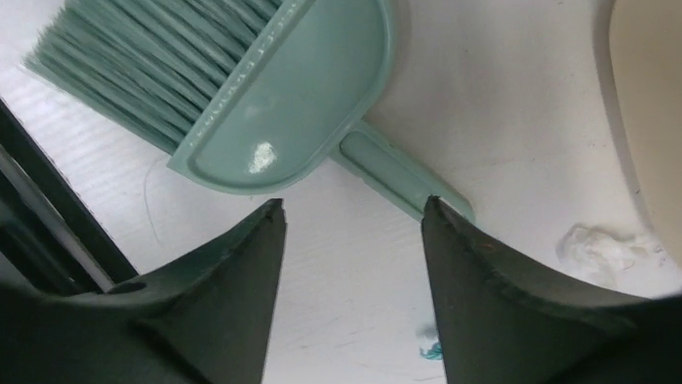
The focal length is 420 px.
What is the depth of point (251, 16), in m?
0.169
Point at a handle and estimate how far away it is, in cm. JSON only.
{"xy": [403, 180], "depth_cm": 20.1}
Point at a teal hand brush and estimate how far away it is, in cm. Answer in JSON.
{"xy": [217, 38], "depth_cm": 17.1}
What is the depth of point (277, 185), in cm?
20.0
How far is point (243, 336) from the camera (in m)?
0.095
